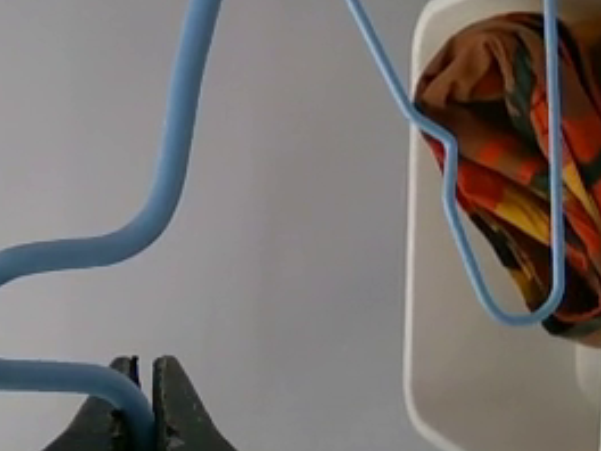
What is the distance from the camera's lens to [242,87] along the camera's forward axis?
0.814 m

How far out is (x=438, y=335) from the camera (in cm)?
76.7

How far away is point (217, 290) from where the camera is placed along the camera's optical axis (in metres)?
0.851

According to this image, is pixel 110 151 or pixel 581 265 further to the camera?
pixel 110 151

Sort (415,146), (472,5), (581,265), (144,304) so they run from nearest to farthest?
(581,265)
(472,5)
(415,146)
(144,304)

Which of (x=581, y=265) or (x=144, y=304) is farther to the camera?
(x=144, y=304)

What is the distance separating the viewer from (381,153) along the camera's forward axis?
2.838 feet

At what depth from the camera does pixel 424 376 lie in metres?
0.763

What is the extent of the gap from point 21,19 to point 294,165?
280 mm

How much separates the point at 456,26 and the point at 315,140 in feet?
0.589

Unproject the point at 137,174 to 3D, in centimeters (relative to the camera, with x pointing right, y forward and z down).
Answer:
(-14.9, 80.4, -4.7)

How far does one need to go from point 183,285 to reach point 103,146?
153 millimetres

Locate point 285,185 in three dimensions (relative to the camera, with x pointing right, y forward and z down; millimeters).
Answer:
(-16, 846, -37)

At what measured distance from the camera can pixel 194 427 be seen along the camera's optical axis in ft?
0.350

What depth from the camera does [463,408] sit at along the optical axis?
0.744 m

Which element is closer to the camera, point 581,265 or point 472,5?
point 581,265

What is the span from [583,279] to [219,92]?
0.382 metres

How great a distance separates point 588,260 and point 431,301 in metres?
0.239

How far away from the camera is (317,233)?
2.841ft

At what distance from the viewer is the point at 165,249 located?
828 mm

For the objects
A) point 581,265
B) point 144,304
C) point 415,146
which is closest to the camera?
point 581,265

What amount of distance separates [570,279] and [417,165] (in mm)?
221

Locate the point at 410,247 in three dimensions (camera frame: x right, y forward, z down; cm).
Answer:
(8.8, 75.6, 1.8)
